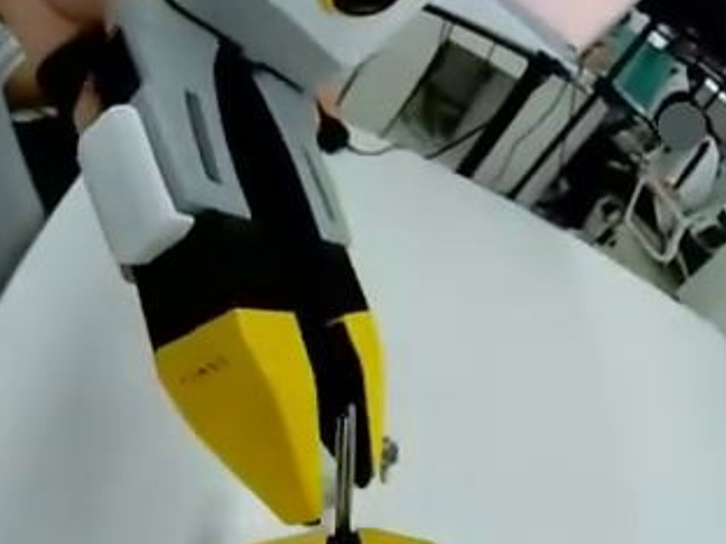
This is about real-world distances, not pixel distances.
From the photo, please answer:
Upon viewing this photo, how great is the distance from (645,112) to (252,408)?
1.93m

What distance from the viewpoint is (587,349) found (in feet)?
1.53

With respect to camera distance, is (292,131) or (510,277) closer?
(292,131)

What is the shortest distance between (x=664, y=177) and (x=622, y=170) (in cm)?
20.8

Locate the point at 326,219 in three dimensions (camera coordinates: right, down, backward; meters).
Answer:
(-0.011, -0.016, -0.148)

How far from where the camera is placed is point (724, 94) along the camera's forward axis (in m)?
4.33

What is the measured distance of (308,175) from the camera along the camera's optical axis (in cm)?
14.7

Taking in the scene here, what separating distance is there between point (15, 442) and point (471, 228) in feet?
1.44

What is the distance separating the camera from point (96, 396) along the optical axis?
0.21 metres

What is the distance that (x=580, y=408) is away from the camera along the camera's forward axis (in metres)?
0.40

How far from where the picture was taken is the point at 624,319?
560 millimetres

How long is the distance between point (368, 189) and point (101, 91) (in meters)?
0.37

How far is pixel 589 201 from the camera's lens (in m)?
2.16

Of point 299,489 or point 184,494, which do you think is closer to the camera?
point 299,489

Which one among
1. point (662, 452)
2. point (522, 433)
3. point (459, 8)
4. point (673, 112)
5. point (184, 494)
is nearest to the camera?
point (184, 494)

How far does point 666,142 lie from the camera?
6.205ft

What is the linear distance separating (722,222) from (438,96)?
2.30m

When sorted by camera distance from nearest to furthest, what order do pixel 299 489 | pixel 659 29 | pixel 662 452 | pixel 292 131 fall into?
pixel 299 489, pixel 292 131, pixel 662 452, pixel 659 29

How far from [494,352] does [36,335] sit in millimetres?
327

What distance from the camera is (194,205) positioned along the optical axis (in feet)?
0.31

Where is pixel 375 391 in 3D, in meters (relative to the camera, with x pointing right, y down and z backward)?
(0.004, 0.033, -0.132)

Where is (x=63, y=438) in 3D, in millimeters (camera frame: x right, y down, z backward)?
(-140, 76, -192)

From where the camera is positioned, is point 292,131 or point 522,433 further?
point 522,433
